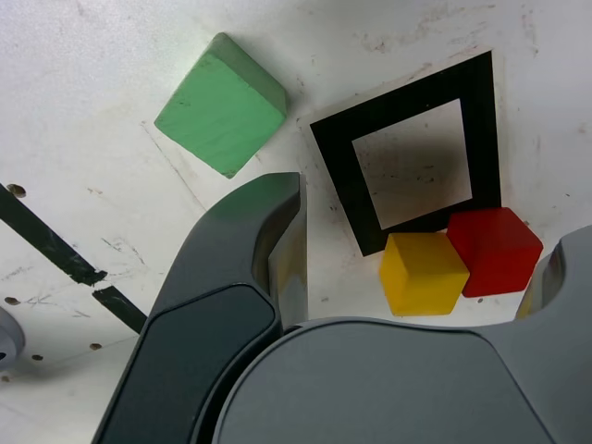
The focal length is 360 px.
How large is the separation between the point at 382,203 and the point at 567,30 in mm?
126

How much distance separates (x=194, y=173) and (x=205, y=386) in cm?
16.2

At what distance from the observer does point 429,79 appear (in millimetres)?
185

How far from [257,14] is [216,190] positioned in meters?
0.10

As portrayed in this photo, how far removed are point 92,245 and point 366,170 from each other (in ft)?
0.59

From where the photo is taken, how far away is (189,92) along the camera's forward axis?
0.14 meters

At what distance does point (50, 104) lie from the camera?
17.6 centimetres

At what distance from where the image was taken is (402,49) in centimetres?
17.5

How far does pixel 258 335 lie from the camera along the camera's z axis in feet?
0.22

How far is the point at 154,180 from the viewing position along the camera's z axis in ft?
0.68

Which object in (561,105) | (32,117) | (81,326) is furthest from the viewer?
(81,326)

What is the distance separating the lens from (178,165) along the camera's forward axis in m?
0.20

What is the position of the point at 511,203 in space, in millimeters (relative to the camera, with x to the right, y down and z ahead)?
(146, -12, 239)

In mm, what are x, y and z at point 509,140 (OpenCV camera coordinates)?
(127, -48, 210)

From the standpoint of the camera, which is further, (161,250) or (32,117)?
(161,250)

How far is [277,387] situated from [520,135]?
0.714 ft

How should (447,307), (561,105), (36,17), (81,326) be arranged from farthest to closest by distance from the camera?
1. (81,326)
2. (447,307)
3. (561,105)
4. (36,17)

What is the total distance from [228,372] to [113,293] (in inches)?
9.10

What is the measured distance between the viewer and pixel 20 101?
0.573ft

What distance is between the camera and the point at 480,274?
0.22m

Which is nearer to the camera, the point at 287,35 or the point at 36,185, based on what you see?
the point at 287,35

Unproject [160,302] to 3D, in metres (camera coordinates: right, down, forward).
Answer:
(-0.028, 0.017, 0.076)

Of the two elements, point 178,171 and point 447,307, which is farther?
point 447,307
